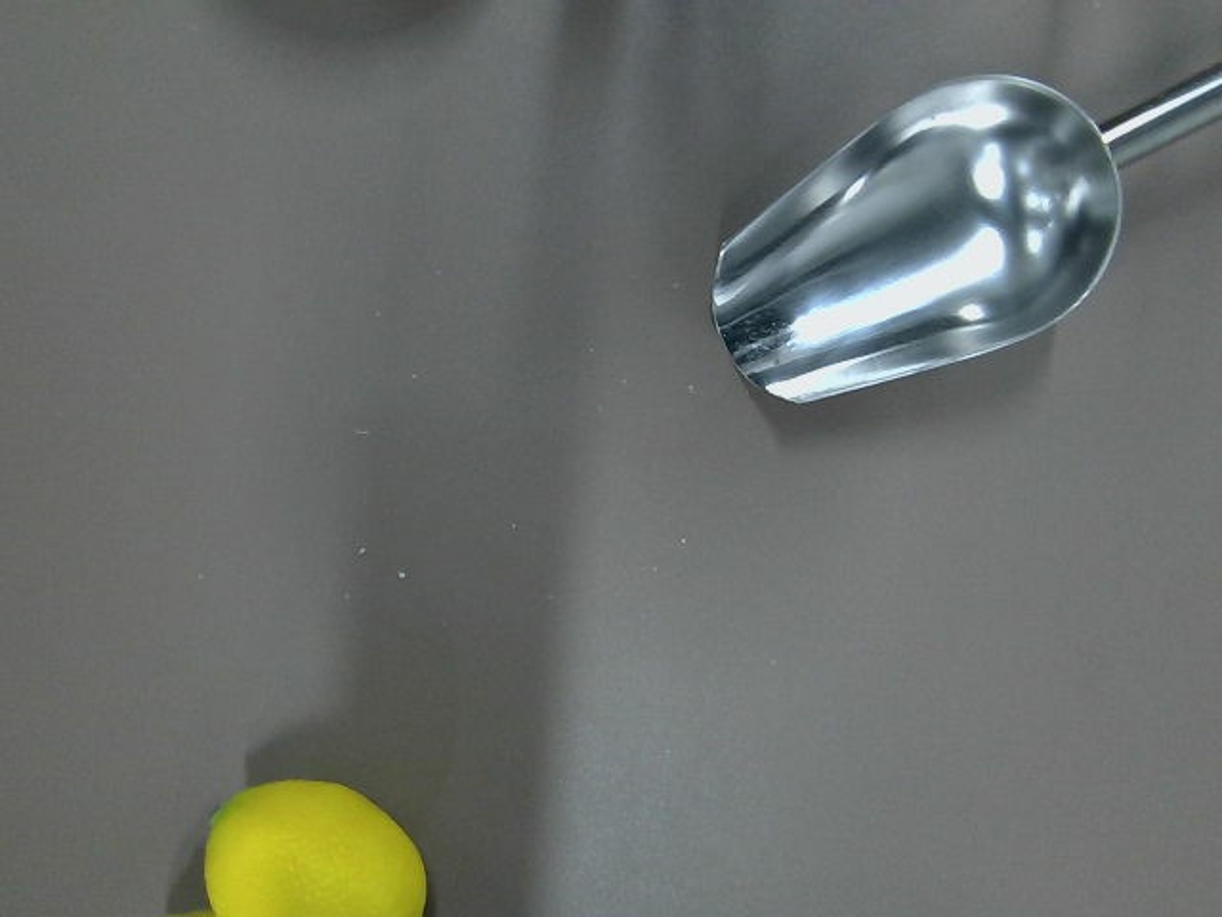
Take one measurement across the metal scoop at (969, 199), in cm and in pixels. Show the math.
Actual span ≈ 9.7 cm
Edges: (932, 88), (1016, 340)
Span in the image = √((1016 - 932)² + (340 - 88)²) = 266 px
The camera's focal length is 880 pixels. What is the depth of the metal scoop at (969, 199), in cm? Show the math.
Distance from the camera = focal length · actual span / span in the image = 880 · 9.7 / 266 = 32.1 cm
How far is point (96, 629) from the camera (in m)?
0.38
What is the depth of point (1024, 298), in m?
0.32
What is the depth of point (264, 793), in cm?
33.8
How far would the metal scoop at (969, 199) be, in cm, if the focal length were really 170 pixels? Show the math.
Distance from the camera = focal length · actual span / span in the image = 170 · 9.7 / 266 = 6.2 cm
